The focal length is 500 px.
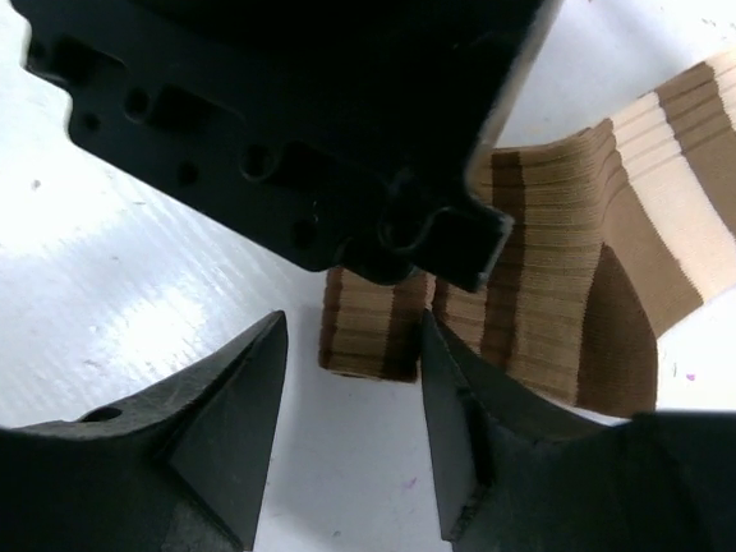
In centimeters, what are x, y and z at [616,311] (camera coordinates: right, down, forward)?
(7.8, 1.1, 15.7)

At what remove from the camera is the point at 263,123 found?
0.07m

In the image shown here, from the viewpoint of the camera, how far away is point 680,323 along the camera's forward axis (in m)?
0.18

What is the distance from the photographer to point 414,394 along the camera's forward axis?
6.75 inches

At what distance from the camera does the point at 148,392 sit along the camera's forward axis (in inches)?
3.49

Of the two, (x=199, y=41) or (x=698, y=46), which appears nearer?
(x=199, y=41)

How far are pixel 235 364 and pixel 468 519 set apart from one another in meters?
0.05

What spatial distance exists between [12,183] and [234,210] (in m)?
0.13

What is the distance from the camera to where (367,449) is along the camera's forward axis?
16.9 cm

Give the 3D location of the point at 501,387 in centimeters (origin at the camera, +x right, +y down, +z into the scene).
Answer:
(2.4, 2.0, 9.1)

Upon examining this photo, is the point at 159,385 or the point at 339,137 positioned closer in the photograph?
the point at 339,137

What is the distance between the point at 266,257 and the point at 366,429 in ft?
0.22

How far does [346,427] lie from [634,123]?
14.9 centimetres

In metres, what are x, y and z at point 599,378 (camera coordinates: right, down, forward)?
(0.072, 0.032, 0.156)

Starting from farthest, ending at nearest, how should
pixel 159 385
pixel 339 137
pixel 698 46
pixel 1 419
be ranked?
1. pixel 698 46
2. pixel 1 419
3. pixel 159 385
4. pixel 339 137

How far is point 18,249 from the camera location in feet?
0.53

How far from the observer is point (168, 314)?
166 mm

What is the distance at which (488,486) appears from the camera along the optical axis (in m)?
0.06

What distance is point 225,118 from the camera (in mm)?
69

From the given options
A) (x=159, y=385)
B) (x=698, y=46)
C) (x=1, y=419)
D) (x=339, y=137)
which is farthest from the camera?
(x=698, y=46)

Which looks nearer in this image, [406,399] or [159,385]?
[159,385]

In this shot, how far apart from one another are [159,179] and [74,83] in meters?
0.02

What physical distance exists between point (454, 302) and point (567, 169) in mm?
56
